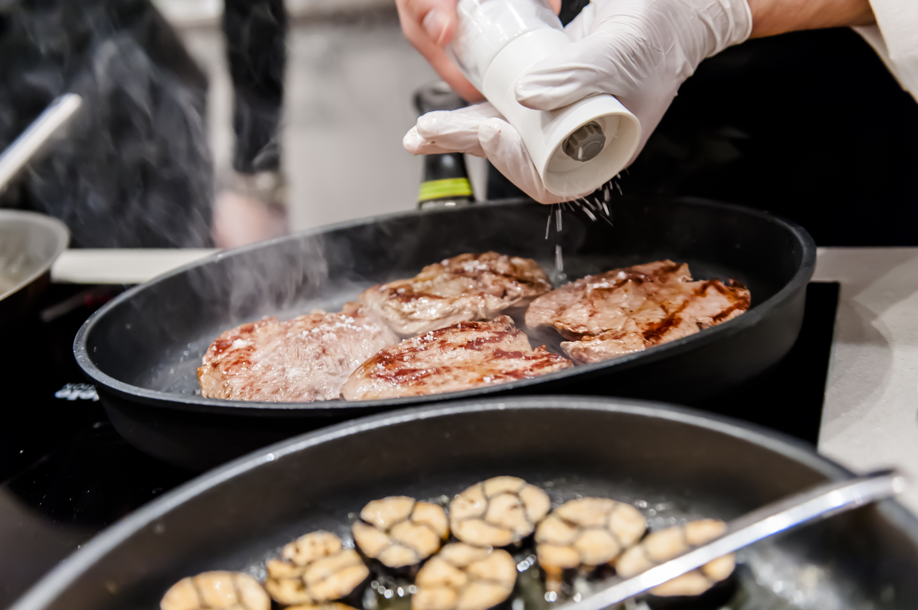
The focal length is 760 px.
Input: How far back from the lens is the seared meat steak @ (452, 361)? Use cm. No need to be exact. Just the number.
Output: 36
